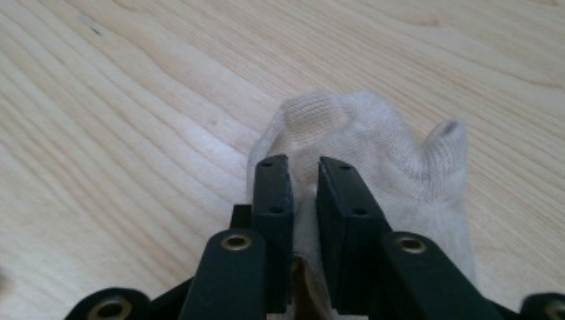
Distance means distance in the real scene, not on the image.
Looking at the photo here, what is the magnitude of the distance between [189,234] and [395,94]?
107mm

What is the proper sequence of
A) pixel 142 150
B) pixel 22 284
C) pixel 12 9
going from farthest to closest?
1. pixel 12 9
2. pixel 142 150
3. pixel 22 284

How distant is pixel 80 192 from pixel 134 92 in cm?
4.7

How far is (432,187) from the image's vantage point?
0.383ft

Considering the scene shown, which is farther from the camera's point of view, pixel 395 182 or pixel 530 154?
pixel 530 154

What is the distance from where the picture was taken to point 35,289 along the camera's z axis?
0.109m

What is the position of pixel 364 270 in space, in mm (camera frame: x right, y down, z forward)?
(17, 24, 76)

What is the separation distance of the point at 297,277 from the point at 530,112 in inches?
5.41

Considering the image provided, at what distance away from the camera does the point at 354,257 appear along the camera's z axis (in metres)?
0.075

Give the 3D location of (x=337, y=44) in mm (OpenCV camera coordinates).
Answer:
(26, -55, 175)

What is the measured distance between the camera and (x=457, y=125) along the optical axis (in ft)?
0.494

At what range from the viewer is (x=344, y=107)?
0.438 feet

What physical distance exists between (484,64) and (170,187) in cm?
15.7

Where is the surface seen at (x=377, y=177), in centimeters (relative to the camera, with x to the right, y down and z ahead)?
(3.1, 0.6, 11.8)

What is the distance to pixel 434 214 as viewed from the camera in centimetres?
11.2

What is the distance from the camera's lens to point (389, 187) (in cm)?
11.6

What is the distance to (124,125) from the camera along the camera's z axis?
14.2cm

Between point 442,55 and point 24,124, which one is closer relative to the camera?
point 24,124

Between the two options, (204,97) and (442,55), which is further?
(442,55)

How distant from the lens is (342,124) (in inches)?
5.13

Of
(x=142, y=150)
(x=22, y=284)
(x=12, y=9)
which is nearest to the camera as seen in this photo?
(x=22, y=284)

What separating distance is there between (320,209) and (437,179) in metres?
0.047

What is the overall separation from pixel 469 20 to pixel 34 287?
226 mm
